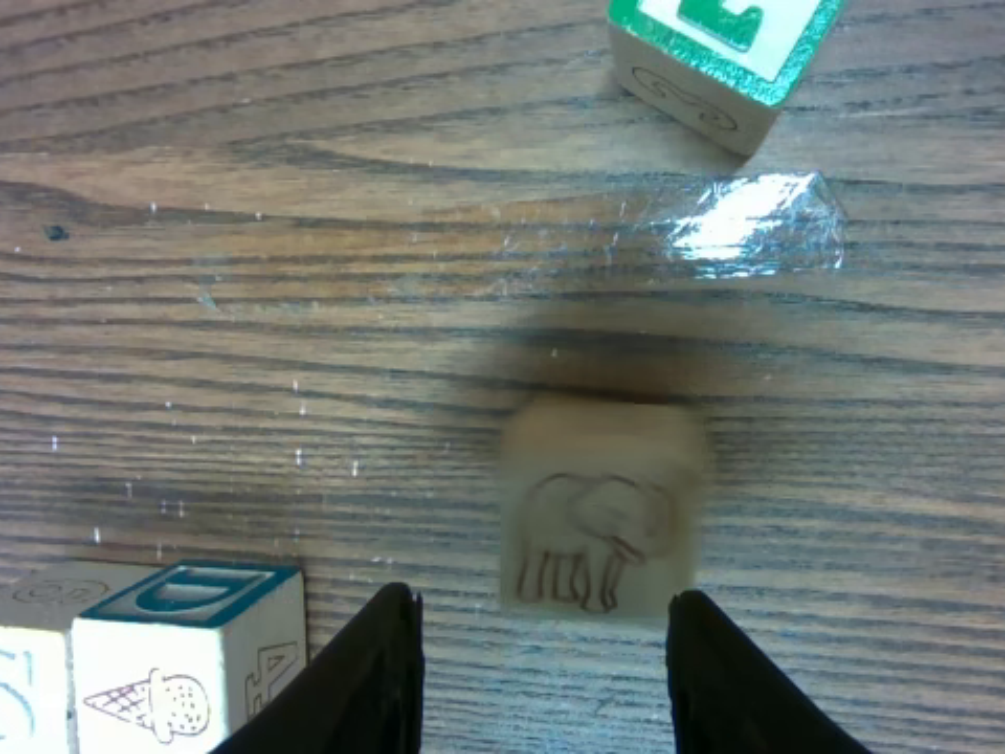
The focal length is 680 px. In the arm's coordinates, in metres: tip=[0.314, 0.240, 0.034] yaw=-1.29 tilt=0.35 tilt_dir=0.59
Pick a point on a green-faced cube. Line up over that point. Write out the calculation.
Green-faced cube: pixel (715, 55)
Where the gripper would land: (585, 528)
Gap right in the image ≈ 0.021 m
Gap up in the image ≈ 0.079 m
Image right, in the arm's axes = (cos(yaw), sin(yaw)) = (cos(-1.29), sin(-1.29)) = (0.277, -0.961)
Image up, in the arm's axes = (-sin(yaw), cos(yaw)) = (0.961, 0.277)
Move = gap right × image right + gap up × image up = 0.021 × (0.277, -0.961) + 0.079 × (0.961, 0.277) = (0.082, 0.002) m
Target = tip + move = (0.314, 0.240) + (0.082, 0.002) = (0.396, 0.242) m
Length of the move = √(0.082² + 0.002²) = 0.082 m
Lined up already (within 0.02 m)? 0.082 ≥ 0.02, so no
